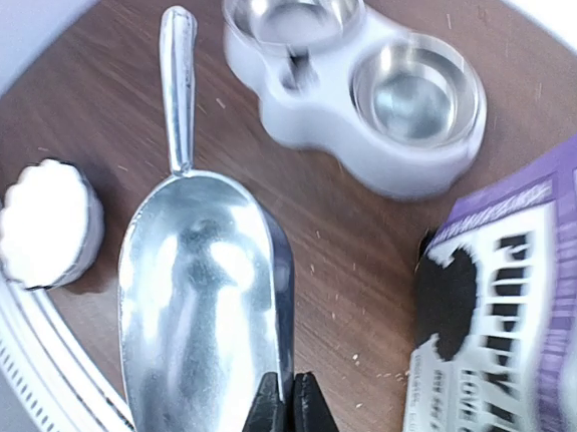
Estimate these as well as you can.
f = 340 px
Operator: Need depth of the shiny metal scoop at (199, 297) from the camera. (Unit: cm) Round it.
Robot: 11 centimeters.
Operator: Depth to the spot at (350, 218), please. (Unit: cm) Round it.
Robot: 30 centimeters.
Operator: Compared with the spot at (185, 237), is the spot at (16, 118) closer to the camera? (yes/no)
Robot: No.
